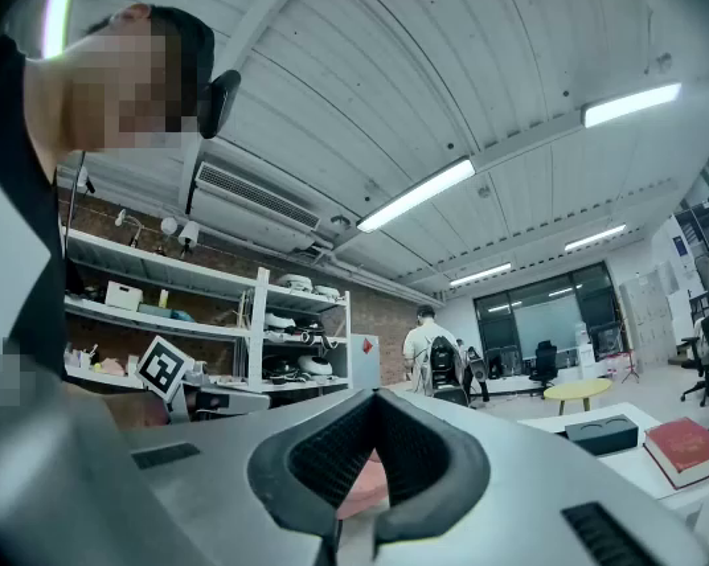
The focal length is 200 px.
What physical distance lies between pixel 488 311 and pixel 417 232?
10.511ft

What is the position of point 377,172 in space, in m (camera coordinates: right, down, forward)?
(0.219, -1.134, 1.904)

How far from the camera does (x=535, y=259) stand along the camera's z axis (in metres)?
3.619

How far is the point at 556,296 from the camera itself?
326.8cm

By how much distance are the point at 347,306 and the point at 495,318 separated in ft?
13.262

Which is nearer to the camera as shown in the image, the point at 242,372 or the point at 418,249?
the point at 242,372

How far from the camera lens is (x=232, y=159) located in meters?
1.655

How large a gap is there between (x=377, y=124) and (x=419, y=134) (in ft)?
1.254

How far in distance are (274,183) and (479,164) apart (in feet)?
6.761

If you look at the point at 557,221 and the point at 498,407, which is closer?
the point at 557,221

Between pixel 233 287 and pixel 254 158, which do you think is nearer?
pixel 254 158

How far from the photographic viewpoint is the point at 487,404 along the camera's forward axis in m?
3.256

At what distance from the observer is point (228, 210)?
1860 millimetres

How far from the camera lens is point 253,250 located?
2.521 meters

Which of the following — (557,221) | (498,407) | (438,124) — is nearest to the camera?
(438,124)

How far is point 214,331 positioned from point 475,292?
5.405 m

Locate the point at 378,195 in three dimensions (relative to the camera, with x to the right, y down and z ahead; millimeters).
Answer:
(268, -1016, 2197)

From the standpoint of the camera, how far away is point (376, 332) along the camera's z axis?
3617 millimetres

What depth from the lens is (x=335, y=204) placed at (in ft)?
7.253

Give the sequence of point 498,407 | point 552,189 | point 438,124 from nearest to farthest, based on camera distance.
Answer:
point 438,124, point 552,189, point 498,407

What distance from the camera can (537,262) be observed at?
12.192 ft

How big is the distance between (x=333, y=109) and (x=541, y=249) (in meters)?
4.558

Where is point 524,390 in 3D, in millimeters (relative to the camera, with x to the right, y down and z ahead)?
(3773, 2425, 3209)
